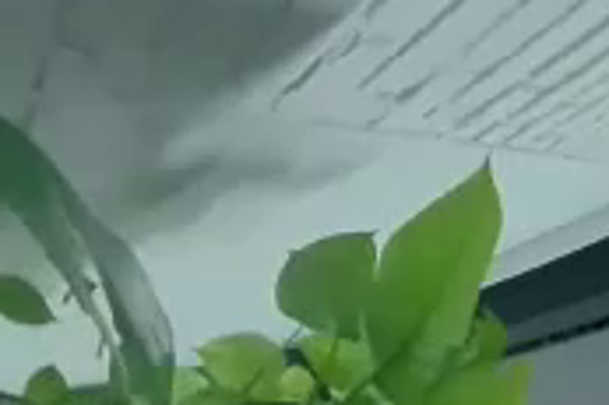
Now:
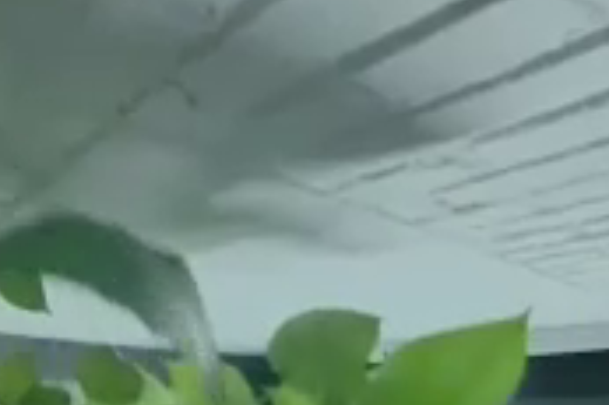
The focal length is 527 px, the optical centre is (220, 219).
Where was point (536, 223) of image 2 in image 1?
[486, 90]
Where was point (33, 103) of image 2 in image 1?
out of view
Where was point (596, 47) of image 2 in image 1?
out of view
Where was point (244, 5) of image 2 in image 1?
out of view
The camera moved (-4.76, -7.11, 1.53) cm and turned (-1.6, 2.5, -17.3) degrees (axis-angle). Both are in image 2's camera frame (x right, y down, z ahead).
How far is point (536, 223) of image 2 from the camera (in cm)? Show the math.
In image 1: (486, 90)
Lens distortion: too large to triangulate
Depth: about 52.6 cm
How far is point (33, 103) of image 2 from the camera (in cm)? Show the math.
In image 1: out of view, so can't triangulate
Depth: about 33.3 cm
